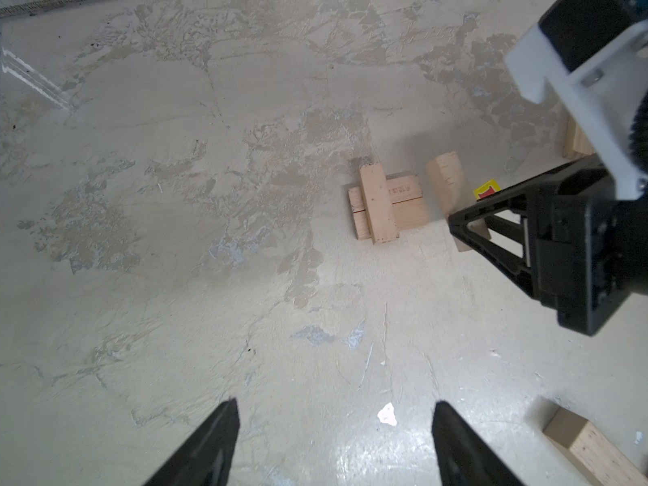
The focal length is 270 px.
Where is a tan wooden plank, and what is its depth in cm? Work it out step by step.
Pixel: (384, 231)
Opposite edges: (368, 164), (386, 242)
Apparent size = √((386 − 368)² + (242 − 164)²) = 80 px
Real size ≈ 7.5 cm
Depth = focal length × real size ÷ apparent size = 270 × 7.5 ÷ 80 = 25.3 cm
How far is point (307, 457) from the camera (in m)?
0.246
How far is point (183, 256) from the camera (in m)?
0.286
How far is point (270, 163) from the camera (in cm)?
30.6
